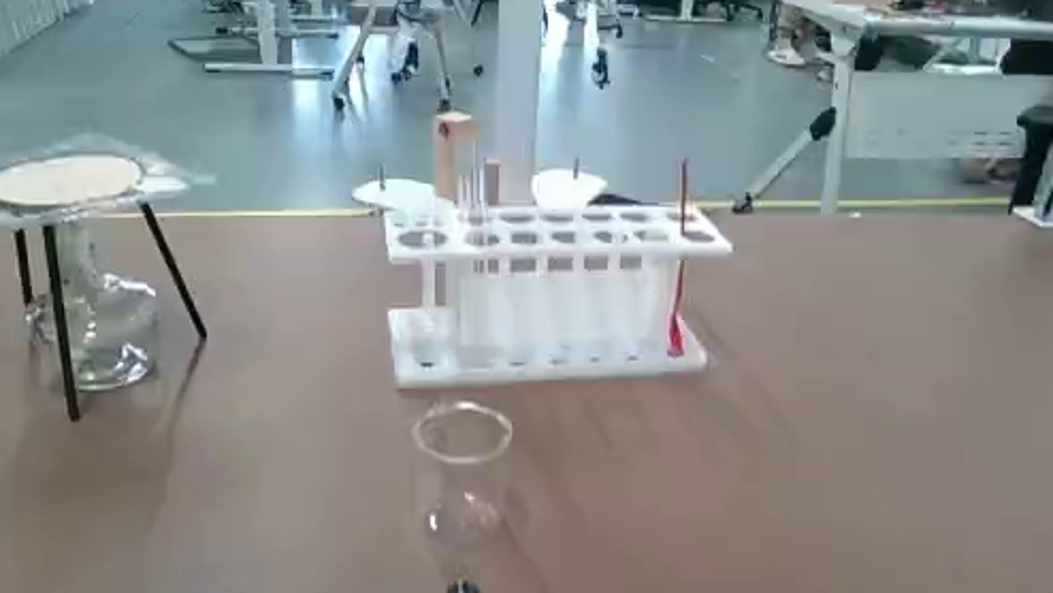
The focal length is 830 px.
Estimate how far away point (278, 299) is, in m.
0.640
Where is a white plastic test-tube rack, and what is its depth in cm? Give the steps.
Location: (533, 293)
Endpoints: (556, 209), (563, 377)
Apparent size = sqrt((563 - 556)^2 + (377 - 209)^2) = 168 px
Actual size ≈ 11.6 cm
Depth = focal length * actual size / apparent size = 830 * 11.6 / 168 = 57.3 cm
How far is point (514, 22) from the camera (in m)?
2.165
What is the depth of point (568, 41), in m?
5.479
